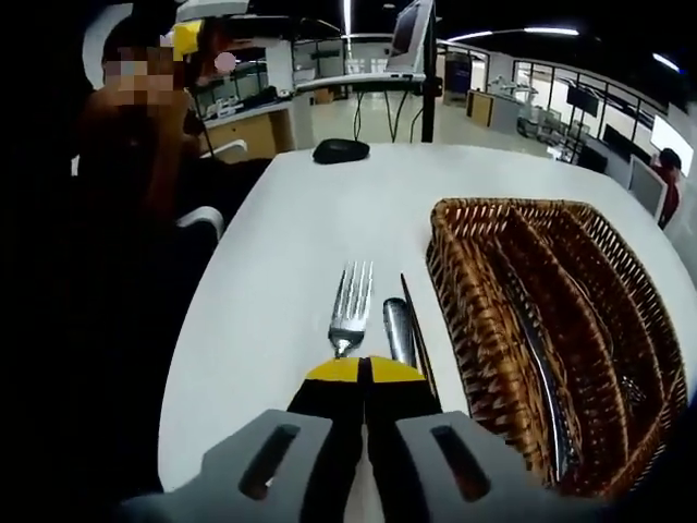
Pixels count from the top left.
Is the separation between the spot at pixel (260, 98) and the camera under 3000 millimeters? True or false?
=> true
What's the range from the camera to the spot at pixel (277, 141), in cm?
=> 168.6 centimeters
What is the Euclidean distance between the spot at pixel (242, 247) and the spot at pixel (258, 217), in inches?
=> 2.2 inches
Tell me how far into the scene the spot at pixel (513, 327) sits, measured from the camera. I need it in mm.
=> 141 millimeters
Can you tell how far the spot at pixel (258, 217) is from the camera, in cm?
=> 26.9 centimeters
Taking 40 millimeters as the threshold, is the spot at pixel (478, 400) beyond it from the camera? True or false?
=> true
